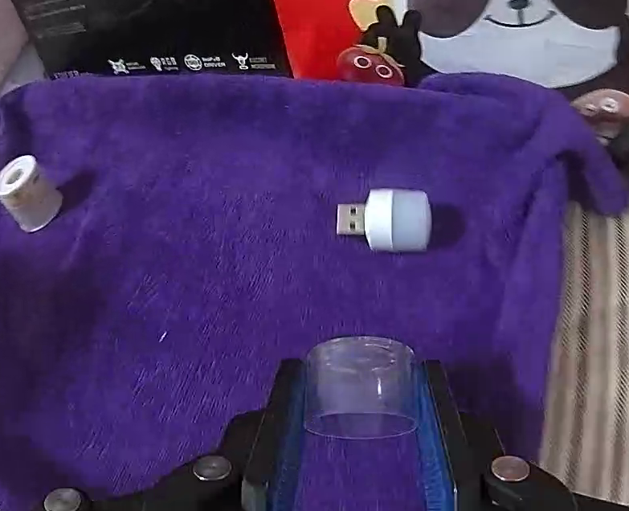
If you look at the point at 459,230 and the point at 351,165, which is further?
the point at 351,165

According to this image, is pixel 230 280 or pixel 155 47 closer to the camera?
pixel 230 280

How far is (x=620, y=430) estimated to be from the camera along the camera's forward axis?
0.451 ft

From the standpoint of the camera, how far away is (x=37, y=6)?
0.893 ft

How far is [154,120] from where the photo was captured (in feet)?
0.822

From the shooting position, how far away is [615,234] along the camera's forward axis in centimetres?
18.1

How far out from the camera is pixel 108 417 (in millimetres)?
173

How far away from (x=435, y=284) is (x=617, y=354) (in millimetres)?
75

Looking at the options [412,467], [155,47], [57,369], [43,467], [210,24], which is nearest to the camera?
[412,467]

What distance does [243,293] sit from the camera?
7.63 inches

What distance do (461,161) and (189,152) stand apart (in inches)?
5.35

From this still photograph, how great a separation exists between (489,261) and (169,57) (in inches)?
9.02

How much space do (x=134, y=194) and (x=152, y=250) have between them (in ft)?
0.137

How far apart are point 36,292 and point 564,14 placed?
27.2cm

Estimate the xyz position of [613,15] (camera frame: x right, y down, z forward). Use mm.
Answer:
(121, -100, 159)

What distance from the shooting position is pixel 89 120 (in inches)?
10.52

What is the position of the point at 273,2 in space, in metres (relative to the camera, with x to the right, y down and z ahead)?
(-0.024, -0.130, 0.231)

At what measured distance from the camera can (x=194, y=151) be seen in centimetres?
24.4

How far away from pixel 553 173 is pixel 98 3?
27.6 cm

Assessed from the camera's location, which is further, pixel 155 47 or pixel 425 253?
pixel 155 47

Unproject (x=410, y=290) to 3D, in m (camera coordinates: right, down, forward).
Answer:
(0.035, 0.013, 0.179)

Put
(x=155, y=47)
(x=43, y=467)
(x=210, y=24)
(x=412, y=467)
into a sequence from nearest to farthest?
(x=412, y=467), (x=43, y=467), (x=210, y=24), (x=155, y=47)

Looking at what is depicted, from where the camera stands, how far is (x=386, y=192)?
18.1 centimetres
